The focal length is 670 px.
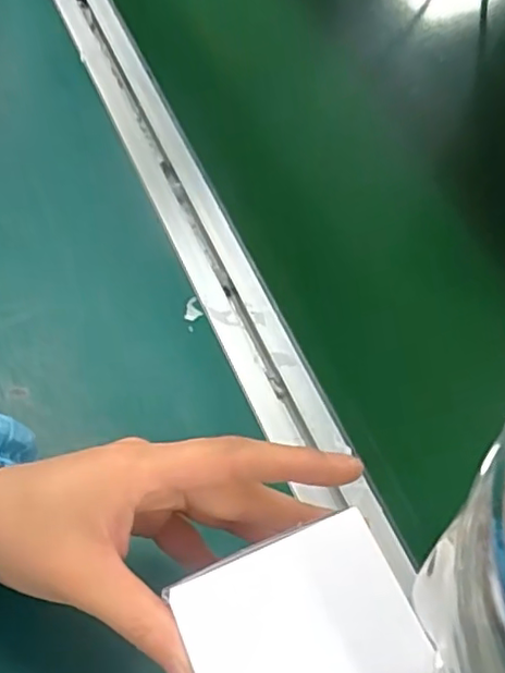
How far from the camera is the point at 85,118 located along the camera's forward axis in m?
0.528

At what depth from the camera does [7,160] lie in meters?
0.503

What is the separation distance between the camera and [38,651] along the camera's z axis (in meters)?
0.289

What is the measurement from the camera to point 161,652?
21.5 cm

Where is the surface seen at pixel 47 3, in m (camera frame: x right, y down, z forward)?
(-0.168, -0.250, 0.589)

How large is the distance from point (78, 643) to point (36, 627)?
2.3 centimetres

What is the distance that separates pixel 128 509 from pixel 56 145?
1.154 ft

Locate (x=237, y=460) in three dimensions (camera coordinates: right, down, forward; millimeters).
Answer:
(-6, 46, 237)

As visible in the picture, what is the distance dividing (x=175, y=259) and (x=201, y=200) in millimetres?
60

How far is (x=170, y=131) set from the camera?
20.36 inches

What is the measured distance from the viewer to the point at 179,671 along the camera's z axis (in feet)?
0.696

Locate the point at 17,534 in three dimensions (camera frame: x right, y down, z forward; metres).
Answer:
(-0.087, 0.073, 0.229)

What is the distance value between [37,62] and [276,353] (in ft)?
1.019

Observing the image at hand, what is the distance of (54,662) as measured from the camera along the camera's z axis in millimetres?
288

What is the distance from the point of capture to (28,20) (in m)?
0.576

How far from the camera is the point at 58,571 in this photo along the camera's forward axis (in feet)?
0.741
